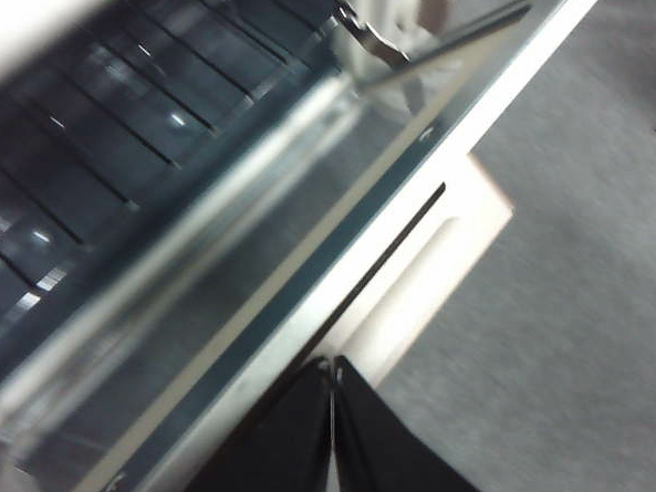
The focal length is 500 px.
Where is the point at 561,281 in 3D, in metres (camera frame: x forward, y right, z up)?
(0.295, 0.137, -0.021)

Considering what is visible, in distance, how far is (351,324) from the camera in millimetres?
119

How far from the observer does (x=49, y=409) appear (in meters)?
0.239

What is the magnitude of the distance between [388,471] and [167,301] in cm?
20.7

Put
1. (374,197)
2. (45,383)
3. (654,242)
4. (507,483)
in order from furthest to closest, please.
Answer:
(654,242), (507,483), (45,383), (374,197)

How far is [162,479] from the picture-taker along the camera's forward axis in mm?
98

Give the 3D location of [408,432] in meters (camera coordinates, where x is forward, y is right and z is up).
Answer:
(0.084, 0.013, -0.031)

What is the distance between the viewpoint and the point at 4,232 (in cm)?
23.2

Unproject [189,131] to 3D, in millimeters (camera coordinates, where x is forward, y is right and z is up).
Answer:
(253, -69, 58)

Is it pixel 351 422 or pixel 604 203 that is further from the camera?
pixel 604 203

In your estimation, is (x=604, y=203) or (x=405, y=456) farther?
(x=604, y=203)

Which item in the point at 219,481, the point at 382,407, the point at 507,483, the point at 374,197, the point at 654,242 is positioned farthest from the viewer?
the point at 654,242

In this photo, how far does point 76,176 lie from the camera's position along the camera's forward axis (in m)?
0.244

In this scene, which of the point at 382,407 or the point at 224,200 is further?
the point at 224,200

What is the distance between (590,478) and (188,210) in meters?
0.251

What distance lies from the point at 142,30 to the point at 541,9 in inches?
8.22

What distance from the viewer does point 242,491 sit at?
2.73 inches

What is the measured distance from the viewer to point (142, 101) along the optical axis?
0.256 m

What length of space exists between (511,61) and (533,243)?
21.1 cm

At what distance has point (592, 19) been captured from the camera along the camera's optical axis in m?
0.359

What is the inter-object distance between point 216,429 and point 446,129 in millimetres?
80

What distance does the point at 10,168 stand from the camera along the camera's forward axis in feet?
0.790

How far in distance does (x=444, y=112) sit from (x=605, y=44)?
30.4 centimetres
